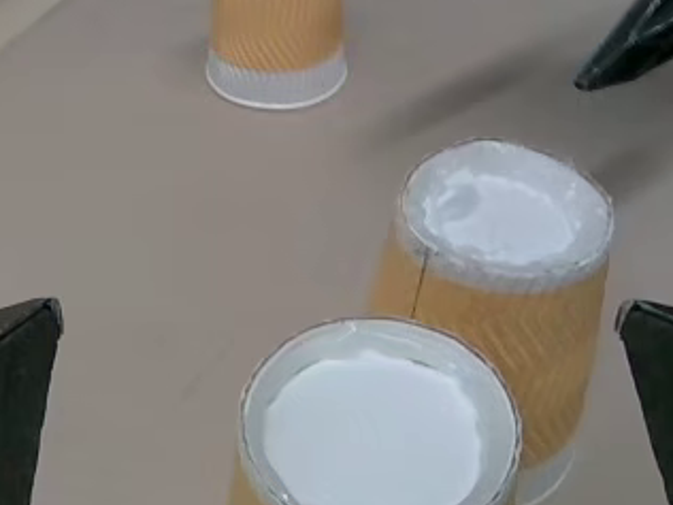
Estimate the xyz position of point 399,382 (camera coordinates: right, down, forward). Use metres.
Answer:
(0.012, 0.025, 0.164)

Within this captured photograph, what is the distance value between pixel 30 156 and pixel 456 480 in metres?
0.25

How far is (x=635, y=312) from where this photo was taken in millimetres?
104

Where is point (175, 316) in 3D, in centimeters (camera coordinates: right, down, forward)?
(-5.4, 2.1, 27.7)

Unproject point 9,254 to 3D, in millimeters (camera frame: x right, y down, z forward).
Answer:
(-118, 1, 295)

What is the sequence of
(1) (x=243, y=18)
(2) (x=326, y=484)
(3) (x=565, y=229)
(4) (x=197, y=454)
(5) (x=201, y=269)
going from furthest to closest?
(1) (x=243, y=18), (5) (x=201, y=269), (4) (x=197, y=454), (3) (x=565, y=229), (2) (x=326, y=484)

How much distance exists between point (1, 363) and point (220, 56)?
30.9 cm

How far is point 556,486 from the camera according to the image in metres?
0.24

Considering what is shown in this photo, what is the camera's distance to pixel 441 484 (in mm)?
148

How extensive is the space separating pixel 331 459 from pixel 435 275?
57 millimetres

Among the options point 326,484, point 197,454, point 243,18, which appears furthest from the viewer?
point 243,18

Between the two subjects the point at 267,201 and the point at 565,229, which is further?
the point at 267,201

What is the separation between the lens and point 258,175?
33.7 centimetres

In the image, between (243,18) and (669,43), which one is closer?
(669,43)

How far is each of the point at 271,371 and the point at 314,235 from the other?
0.497 ft

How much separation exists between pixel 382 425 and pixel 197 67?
27.9cm

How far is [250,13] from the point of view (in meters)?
0.35

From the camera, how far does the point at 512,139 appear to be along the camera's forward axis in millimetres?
362

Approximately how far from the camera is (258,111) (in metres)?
0.37

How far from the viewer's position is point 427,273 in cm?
19.4

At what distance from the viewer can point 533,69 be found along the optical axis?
40.6 cm

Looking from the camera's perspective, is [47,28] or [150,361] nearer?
[150,361]

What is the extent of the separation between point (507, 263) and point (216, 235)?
0.471 ft
